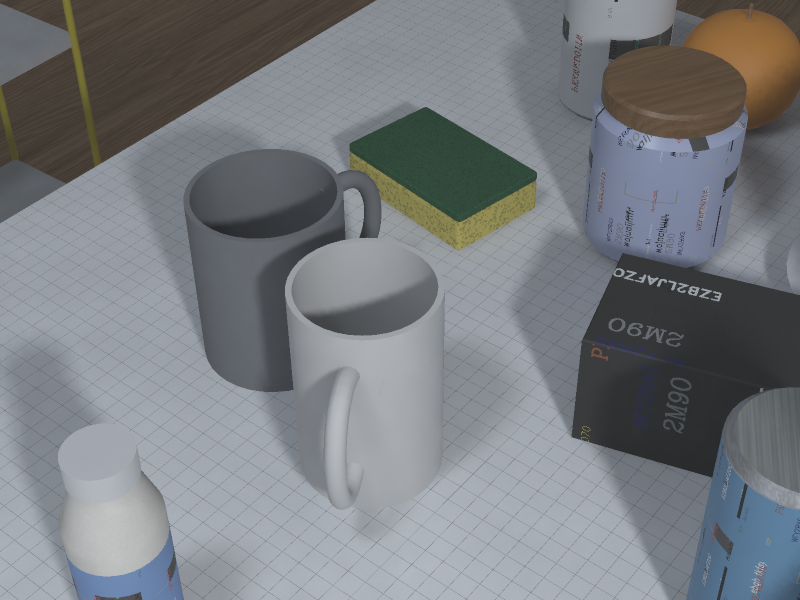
Now find how far the bottle seen at [114, 520] is from the spot at [533, 571]. No need to be exact. Spell it out.
Answer:
Two hundred five millimetres.
Find the depth of the mug seen at [264, 265]. No need to be exact. Spell it out.
Answer:
Six hundred forty-two millimetres.
What's the camera's distance to the spot at [94, 527]? No need to be exact. Spell it out.
Answer:
Five hundred three millimetres.
How far is the bottle seen at [114, 520] from where the picture was taken? No need to be exact. Spell it out.
Answer:
Five hundred three millimetres.
camera distance: the spot at [292, 225] less than the spot at [533, 571]?
Answer:
No.
